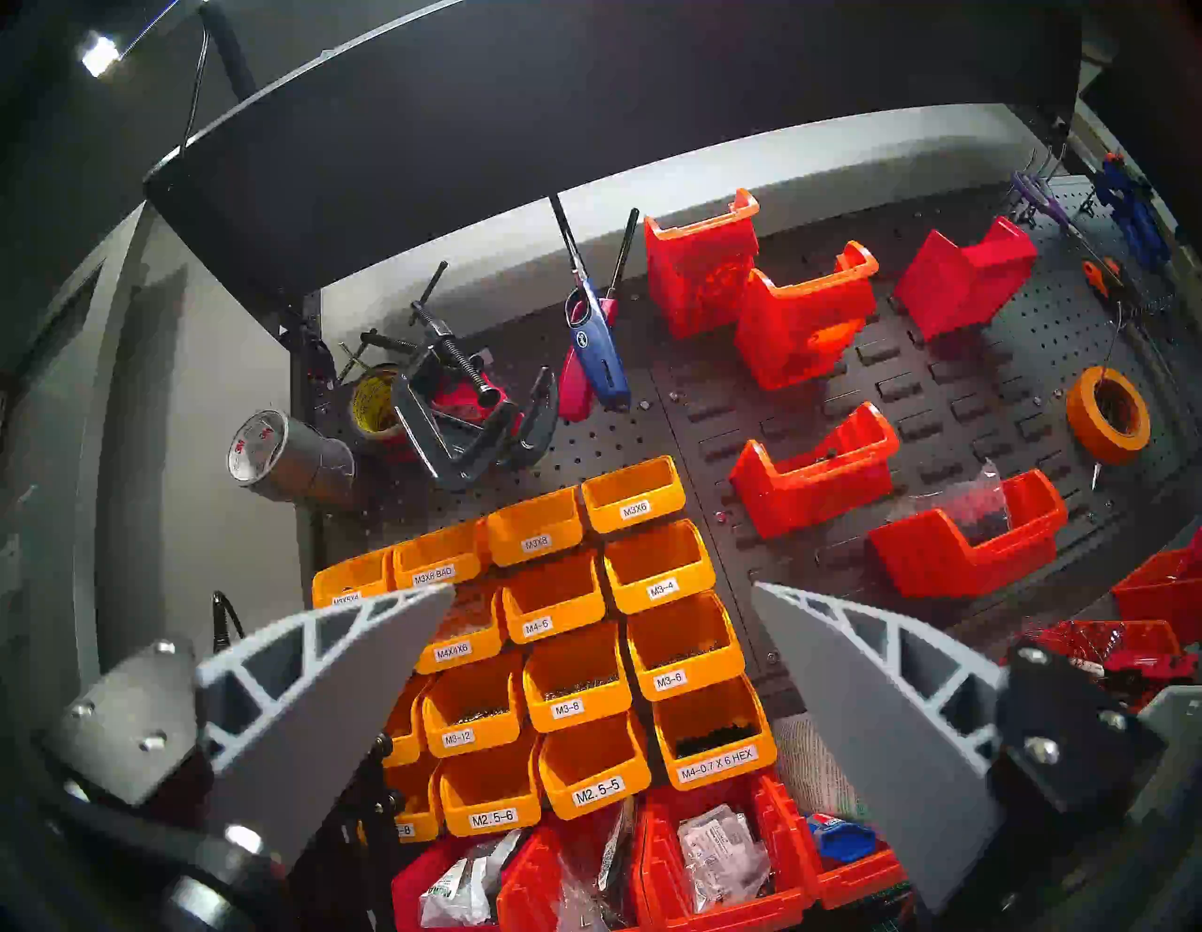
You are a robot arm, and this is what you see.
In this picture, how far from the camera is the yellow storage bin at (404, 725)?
approx. 43.6 centimetres
